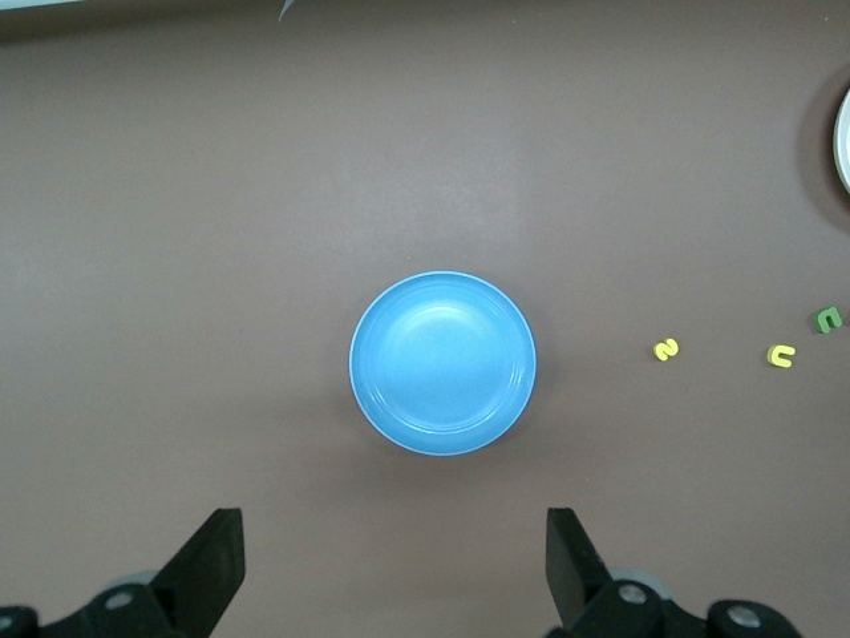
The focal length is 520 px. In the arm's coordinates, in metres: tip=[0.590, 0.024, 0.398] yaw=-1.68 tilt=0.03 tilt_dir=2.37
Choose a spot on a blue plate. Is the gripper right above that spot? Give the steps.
Blue plate: at (444, 359)
Going straight down, the gripper lands at: (426, 341)
Gap right in the image ≈ 0.019 m
Gap up in the image ≈ -0.020 m
Image right, in the arm's axes = (cos(yaw), sin(yaw)) = (cos(-1.68), sin(-1.68)) = (-0.109, -0.994)
Image up, in the arm's axes = (-sin(yaw), cos(yaw)) = (0.994, -0.109)
Move = gap right · image right + gap up · image up = 0.019 · (-0.109, -0.994) + (-0.020) · (0.994, -0.109) = (-0.022, -0.017) m
Target = tip + move = (0.590, 0.024) + (-0.022, -0.017) = (0.568, 0.007) m
Distance to move = √((-0.022)² + (-0.017)²) = 0.028 m
Lined up (within 0.02 m)? 0.028 ≥ 0.02, so no
